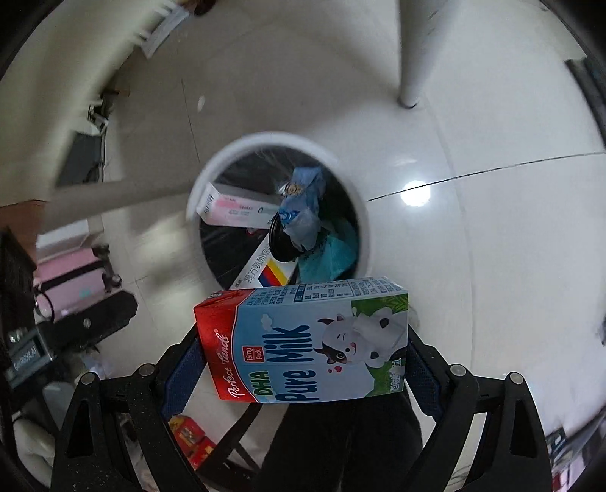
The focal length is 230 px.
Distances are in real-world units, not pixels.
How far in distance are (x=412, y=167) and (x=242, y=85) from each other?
45.5 centimetres

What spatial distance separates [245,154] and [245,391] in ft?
0.847

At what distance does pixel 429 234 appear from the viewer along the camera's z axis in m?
0.428

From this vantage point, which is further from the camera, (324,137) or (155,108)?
(155,108)

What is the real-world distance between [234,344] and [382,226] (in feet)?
1.416

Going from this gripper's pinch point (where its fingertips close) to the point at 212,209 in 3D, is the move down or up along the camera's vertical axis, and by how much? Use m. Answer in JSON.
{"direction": "up", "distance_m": 0.099}

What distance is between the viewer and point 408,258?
0.457m

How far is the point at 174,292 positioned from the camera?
0.736 meters

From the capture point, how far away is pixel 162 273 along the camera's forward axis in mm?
734

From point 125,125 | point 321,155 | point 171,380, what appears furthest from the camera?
point 125,125

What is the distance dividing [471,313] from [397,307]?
525 millimetres

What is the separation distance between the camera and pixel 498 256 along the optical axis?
1.244ft

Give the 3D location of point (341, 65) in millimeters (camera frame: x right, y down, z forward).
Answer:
(89, -419, 376)

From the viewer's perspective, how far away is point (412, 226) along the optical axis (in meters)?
0.438

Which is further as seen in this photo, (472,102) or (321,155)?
(472,102)

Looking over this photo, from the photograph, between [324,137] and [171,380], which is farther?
[324,137]

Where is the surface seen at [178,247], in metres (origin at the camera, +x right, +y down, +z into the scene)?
(-0.385, -0.031, 0.667)

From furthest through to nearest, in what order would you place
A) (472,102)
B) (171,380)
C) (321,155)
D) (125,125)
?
(125,125) > (472,102) > (321,155) > (171,380)

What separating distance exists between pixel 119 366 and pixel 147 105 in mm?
1787

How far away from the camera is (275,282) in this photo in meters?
0.356

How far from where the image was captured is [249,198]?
0.306 m

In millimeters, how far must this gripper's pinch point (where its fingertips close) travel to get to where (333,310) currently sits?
51

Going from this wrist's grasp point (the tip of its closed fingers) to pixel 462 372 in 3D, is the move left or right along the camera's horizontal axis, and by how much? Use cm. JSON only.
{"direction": "right", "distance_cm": 5.7}

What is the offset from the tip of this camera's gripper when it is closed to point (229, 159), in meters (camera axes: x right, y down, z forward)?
(-0.090, -0.159, 0.137)

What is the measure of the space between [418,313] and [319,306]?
0.492 metres

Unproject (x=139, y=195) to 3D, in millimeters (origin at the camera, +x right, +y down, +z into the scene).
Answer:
(-357, -136, 414)

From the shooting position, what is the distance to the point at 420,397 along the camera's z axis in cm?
7.1
